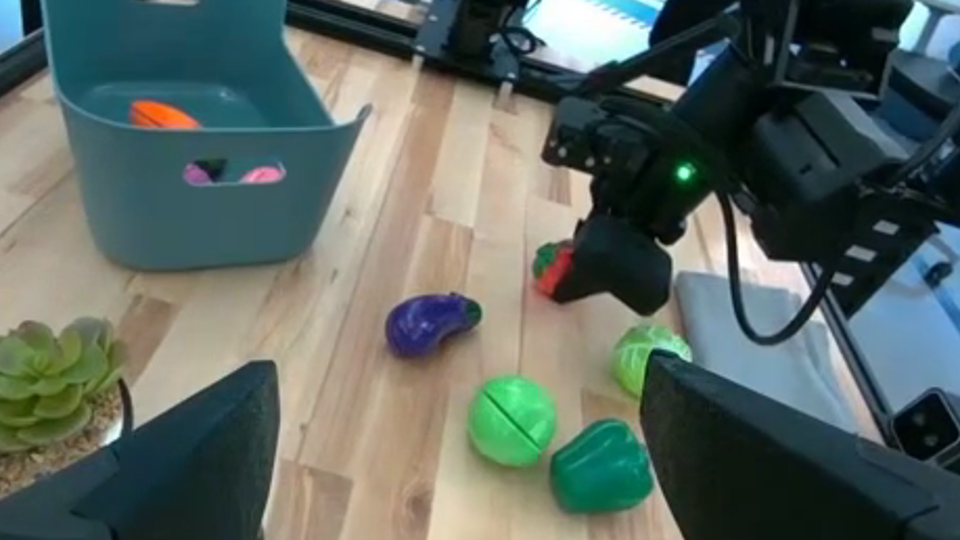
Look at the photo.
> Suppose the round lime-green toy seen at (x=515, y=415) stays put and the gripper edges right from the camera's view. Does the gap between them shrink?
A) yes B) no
A
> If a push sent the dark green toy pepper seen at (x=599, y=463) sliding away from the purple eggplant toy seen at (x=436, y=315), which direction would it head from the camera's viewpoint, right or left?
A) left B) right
B
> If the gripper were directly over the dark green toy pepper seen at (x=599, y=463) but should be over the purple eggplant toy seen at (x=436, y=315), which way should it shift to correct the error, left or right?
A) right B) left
B
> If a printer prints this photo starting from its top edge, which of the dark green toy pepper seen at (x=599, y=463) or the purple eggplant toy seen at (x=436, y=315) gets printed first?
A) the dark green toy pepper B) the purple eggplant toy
B
